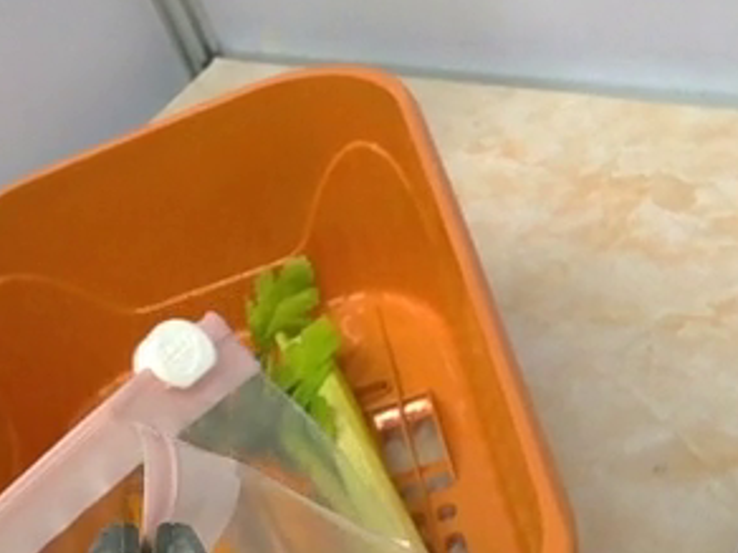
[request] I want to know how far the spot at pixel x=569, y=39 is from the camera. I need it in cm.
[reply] 80 cm.
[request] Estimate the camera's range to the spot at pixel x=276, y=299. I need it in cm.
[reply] 63 cm.
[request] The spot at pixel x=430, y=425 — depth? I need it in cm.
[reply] 57 cm.
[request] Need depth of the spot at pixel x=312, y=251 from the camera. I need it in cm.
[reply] 64 cm.
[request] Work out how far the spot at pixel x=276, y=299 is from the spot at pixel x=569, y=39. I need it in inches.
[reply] 12 in.
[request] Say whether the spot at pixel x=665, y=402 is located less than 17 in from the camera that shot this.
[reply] No.
